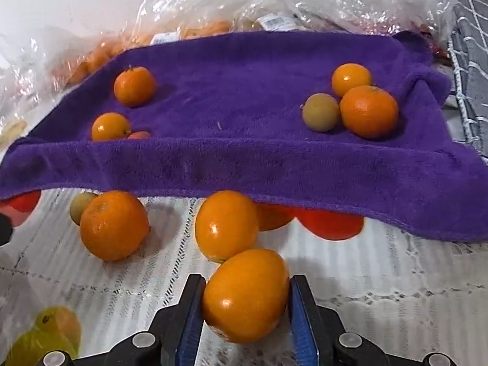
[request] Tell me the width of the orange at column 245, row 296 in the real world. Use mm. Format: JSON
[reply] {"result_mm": 30}
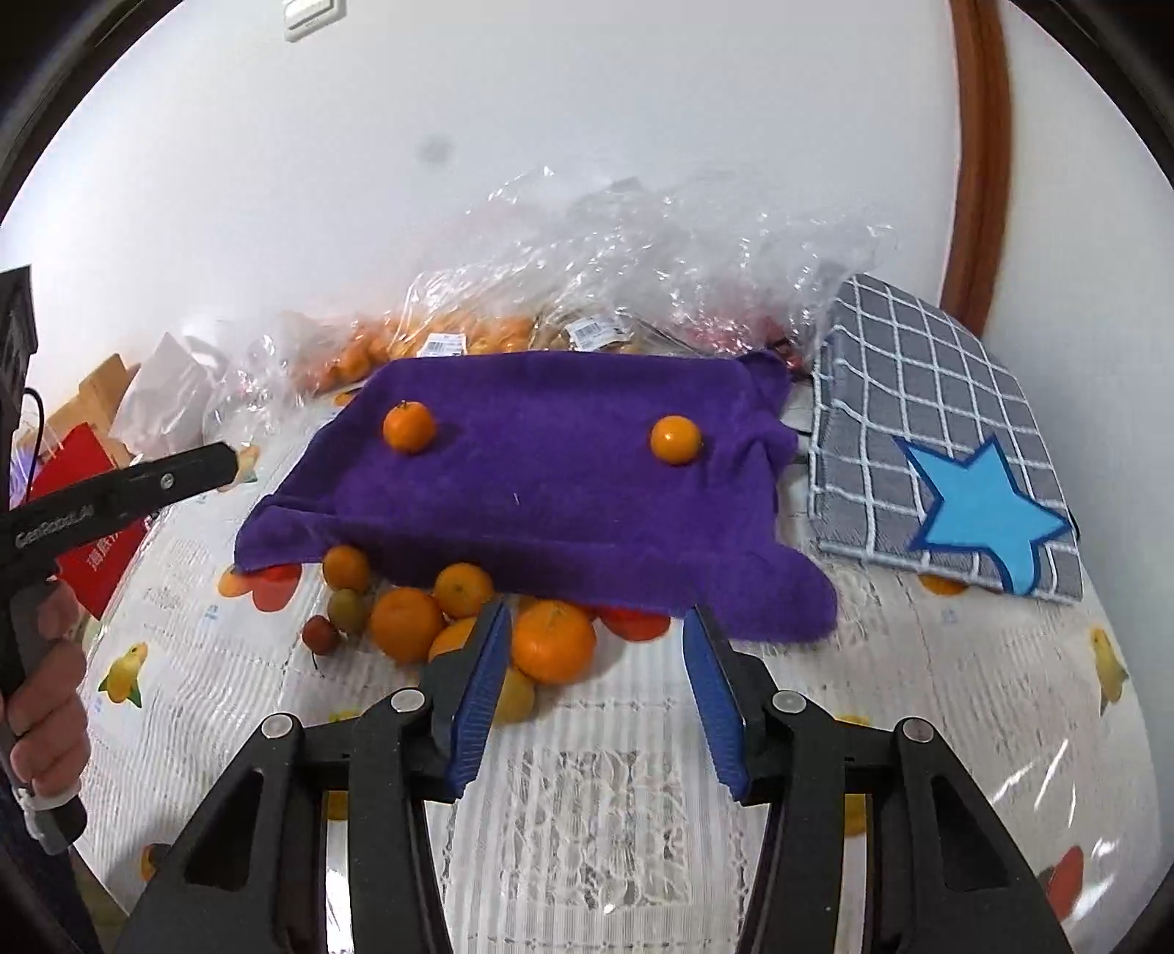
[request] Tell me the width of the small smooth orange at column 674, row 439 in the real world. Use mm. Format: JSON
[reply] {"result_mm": 35}
